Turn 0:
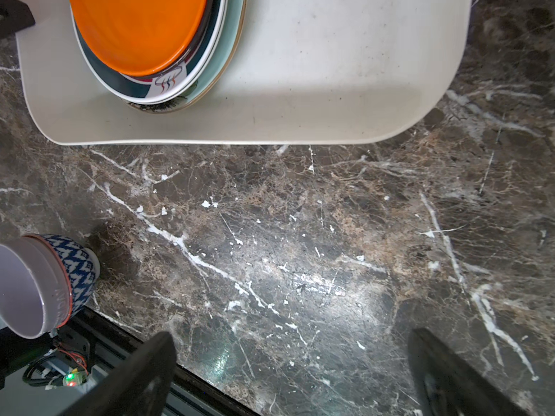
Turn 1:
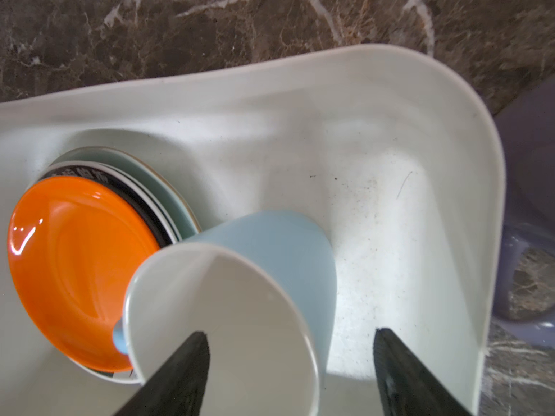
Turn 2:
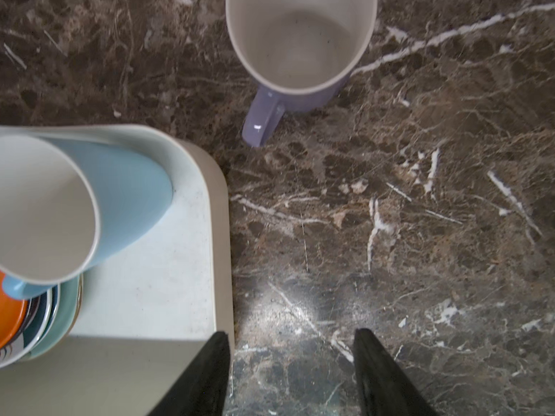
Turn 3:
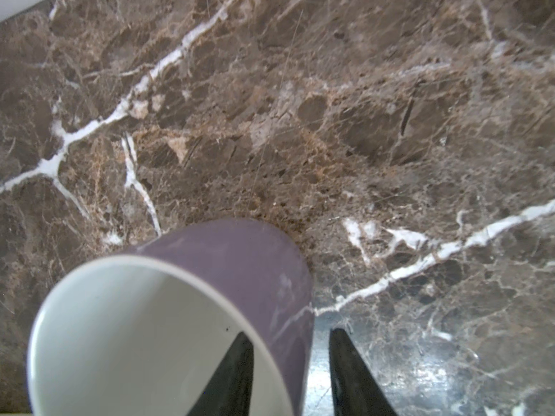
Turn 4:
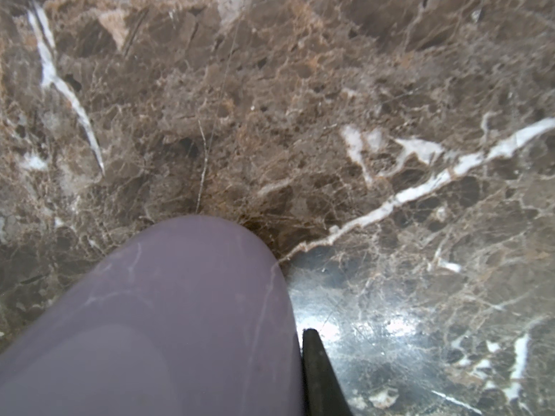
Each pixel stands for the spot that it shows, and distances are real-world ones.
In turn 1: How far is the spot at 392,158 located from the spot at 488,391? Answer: 6.6 in
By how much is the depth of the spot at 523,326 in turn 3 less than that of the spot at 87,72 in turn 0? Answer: 6.7 in
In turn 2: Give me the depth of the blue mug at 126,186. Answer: 6.6 in
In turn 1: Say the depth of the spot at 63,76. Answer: 9.0 in
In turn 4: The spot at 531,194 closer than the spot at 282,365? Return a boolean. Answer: false
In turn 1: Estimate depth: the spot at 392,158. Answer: 6.0 in
